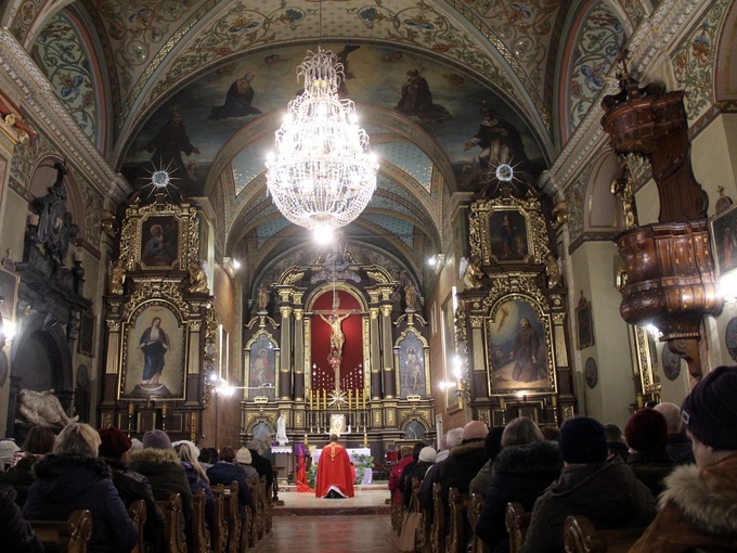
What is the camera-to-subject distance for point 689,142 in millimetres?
7915

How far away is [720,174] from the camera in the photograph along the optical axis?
24.1 ft

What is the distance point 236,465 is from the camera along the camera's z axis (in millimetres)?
7187

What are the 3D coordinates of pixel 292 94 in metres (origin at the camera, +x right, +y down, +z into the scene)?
(-1.67, -3.96, 14.66)

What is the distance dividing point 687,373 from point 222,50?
1024cm

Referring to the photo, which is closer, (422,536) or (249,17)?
(422,536)

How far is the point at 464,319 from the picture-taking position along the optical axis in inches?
542

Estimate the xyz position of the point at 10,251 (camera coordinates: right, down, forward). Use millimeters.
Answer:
(-5100, -362, 9469)

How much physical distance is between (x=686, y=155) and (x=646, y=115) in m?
0.66

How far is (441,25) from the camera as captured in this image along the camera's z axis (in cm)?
1298

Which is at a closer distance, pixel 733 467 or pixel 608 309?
pixel 733 467

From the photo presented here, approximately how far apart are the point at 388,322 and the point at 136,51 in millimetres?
13407

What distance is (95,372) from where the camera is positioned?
42.3 ft

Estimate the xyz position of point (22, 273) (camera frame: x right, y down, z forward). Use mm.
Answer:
(-5079, -39, 9759)

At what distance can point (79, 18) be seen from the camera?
11.6 meters

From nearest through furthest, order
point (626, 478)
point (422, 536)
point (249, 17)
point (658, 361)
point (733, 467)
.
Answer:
point (733, 467) < point (626, 478) < point (422, 536) < point (658, 361) < point (249, 17)

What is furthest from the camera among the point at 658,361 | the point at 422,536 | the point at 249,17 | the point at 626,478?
the point at 249,17

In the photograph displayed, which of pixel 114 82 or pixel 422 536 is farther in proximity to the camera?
pixel 114 82

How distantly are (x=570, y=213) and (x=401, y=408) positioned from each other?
36.7 ft

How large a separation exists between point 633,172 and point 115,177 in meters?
9.60

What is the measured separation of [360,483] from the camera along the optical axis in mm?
18250

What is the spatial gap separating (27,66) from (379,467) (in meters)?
15.9

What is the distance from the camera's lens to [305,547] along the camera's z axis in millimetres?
7721
